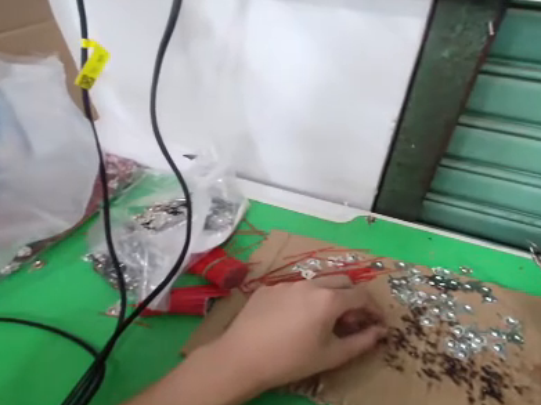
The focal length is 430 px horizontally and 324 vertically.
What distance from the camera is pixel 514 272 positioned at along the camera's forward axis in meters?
0.454

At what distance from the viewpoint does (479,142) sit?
1.393 ft

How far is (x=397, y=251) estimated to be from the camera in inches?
18.68

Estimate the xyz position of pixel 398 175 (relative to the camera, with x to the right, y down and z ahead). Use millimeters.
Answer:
(149, -42, 485)

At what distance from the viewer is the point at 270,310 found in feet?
1.154

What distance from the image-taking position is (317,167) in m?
0.537

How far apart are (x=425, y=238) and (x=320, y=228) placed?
0.121 meters

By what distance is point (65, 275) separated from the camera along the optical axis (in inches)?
18.74

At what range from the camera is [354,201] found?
553mm

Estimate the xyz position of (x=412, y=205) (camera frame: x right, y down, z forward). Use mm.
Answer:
(175, 5, 519)

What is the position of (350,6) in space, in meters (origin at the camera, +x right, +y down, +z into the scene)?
(0.067, -0.215, 0.332)

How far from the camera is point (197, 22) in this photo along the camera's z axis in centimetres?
42.3

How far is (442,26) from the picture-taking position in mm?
320
